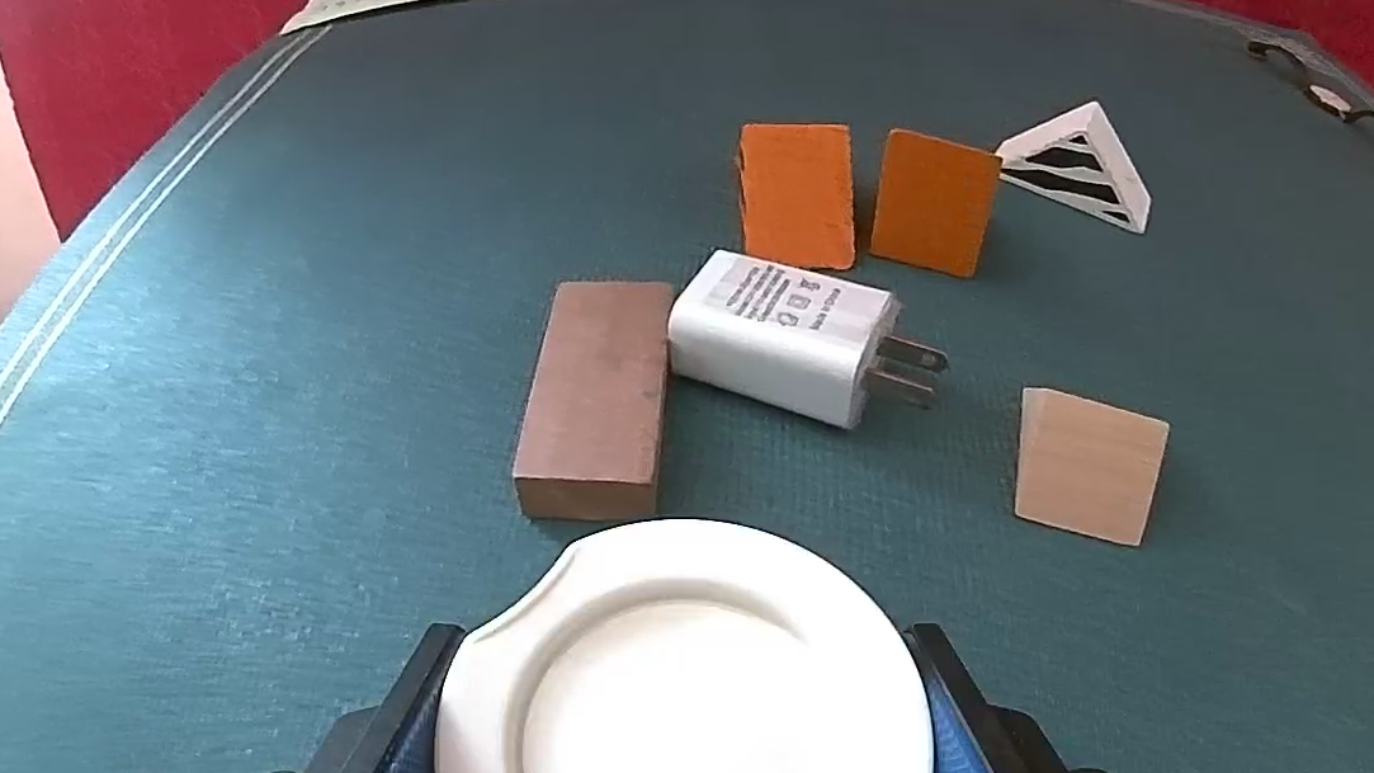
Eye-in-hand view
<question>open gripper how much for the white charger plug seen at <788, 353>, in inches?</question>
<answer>1.3 in.</answer>
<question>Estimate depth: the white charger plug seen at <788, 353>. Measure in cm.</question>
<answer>15.5 cm.</answer>
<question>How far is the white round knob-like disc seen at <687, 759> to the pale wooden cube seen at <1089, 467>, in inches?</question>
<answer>4.0 in.</answer>
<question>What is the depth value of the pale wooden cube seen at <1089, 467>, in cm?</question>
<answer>14.4 cm.</answer>
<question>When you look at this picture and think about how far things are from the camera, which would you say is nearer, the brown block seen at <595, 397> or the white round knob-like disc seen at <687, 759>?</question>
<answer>The white round knob-like disc.</answer>
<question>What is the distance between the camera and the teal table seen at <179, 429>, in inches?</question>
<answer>6.8 in.</answer>
